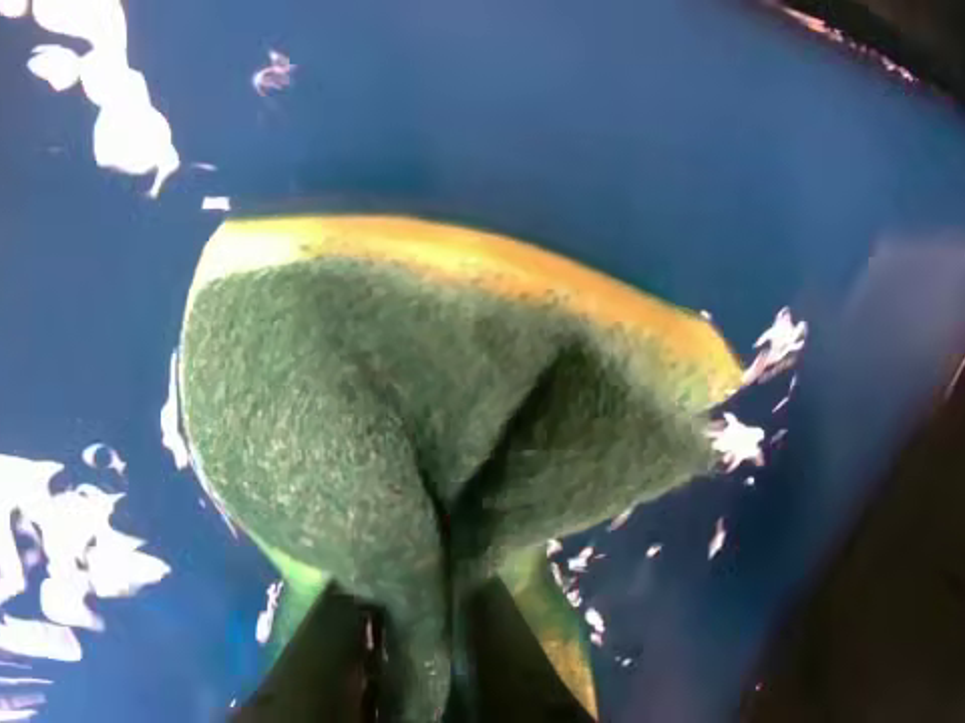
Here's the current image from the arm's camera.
Aiming the tool tip at the green-and-yellow sponge at pixel [376, 402] without moving forward requires 0.4 cm left and 3.1 cm up.
